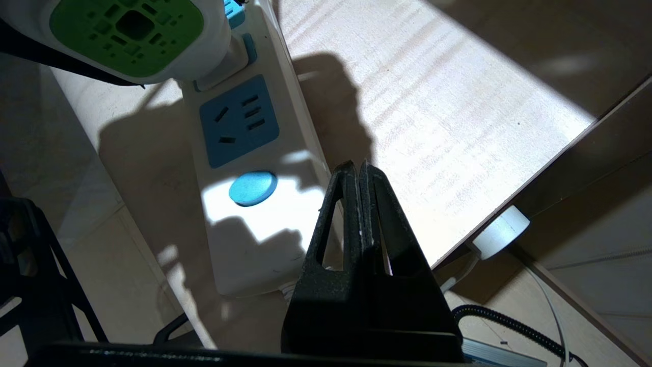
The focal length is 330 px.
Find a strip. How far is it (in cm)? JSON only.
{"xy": [244, 229], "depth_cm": 13.2}
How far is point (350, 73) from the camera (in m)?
0.170
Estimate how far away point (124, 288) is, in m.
0.915
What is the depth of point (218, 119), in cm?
15.0
